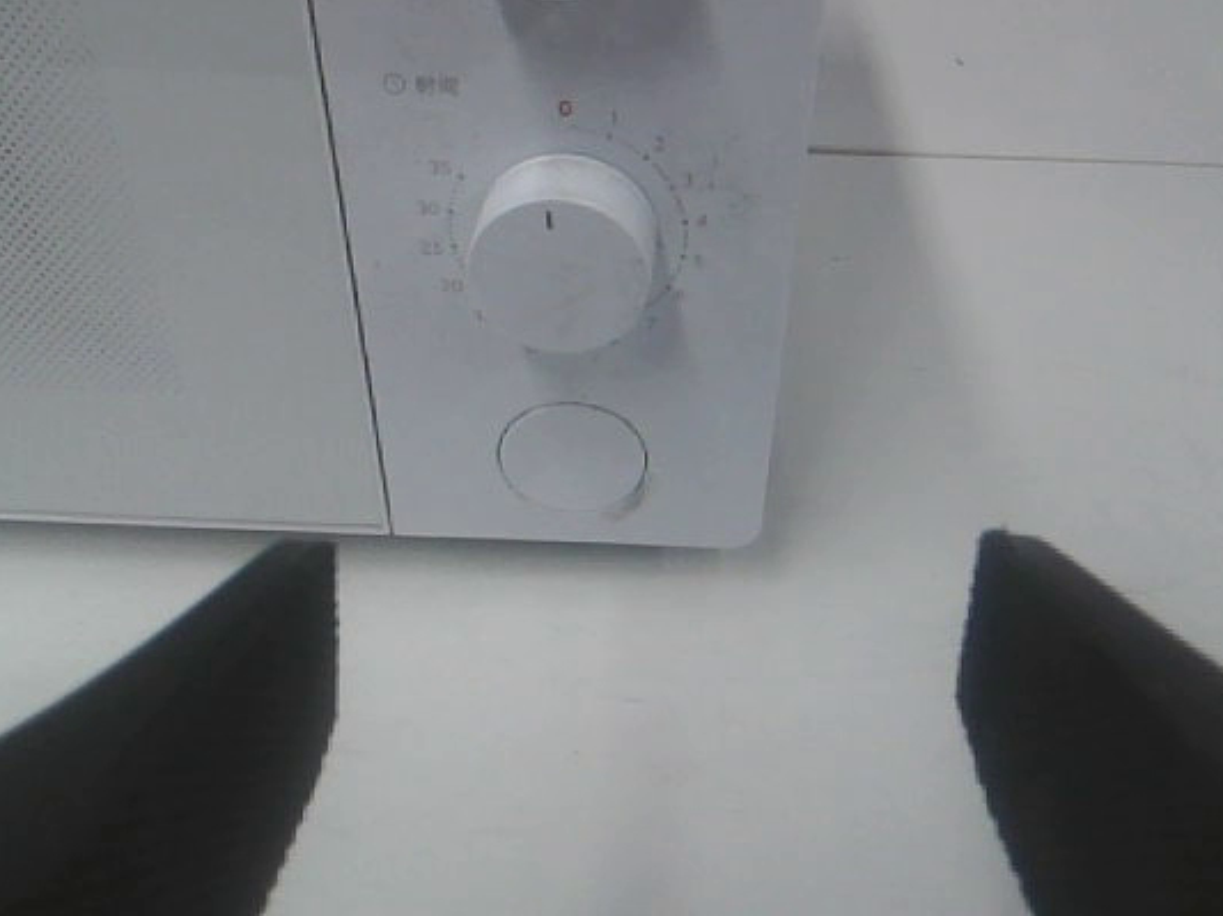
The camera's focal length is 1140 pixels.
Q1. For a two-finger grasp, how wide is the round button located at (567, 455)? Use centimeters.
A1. 3.5 centimeters

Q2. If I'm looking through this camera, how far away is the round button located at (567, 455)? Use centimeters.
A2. 27.2 centimeters

